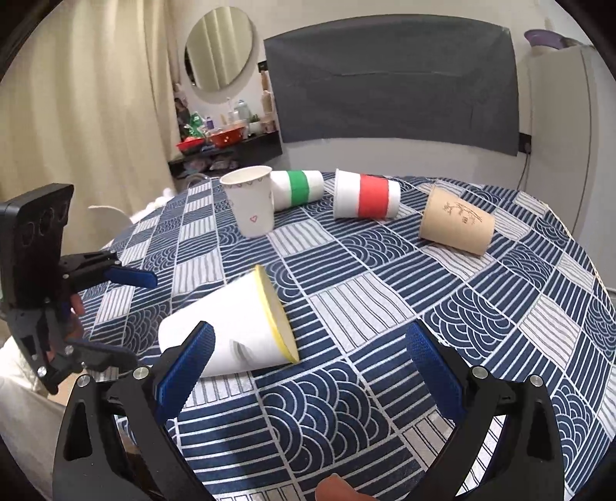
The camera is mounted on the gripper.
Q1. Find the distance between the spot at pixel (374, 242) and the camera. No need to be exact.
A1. 29 centimetres

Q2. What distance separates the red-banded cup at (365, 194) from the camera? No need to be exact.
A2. 30 centimetres

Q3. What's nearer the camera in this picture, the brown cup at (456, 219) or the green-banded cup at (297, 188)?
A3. the brown cup

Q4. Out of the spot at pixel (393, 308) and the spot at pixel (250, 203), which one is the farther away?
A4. the spot at pixel (250, 203)

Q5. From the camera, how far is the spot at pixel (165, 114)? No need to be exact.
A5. 107 centimetres

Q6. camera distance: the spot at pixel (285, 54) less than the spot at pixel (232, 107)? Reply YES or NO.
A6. YES

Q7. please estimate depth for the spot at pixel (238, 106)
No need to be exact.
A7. 108 centimetres

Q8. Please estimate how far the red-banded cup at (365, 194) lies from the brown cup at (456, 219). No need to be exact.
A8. 12 centimetres

